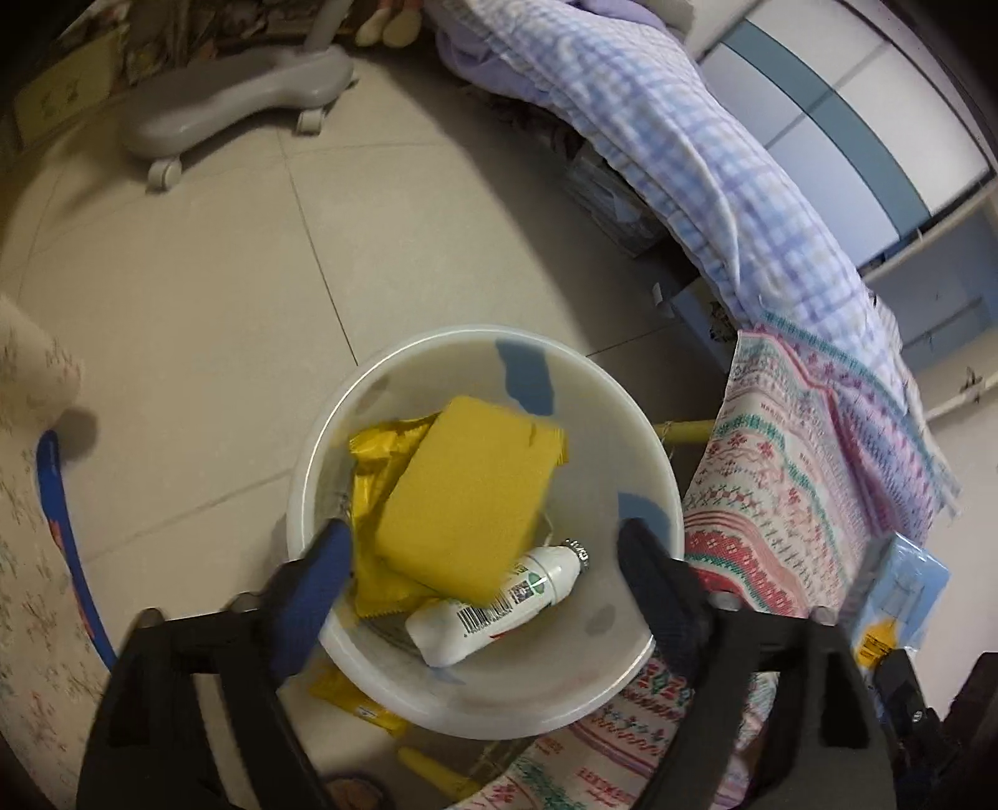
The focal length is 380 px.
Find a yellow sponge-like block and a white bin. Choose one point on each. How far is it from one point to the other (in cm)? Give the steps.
Yellow sponge-like block: at (462, 510), depth ~ 17.6 cm
White bin: at (566, 662), depth ~ 16.3 cm
Gap across the image ~ 9.6 cm
Depth gap = 17.6 - 16.3 = 1.3 cm
Distance = sqrt(gap across the image**2 + depth gap**2) = sqrt(9.6**2 + 1.3**2) = 9.7 cm
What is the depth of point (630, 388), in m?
0.665
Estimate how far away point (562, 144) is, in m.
0.816
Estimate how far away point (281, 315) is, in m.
0.445
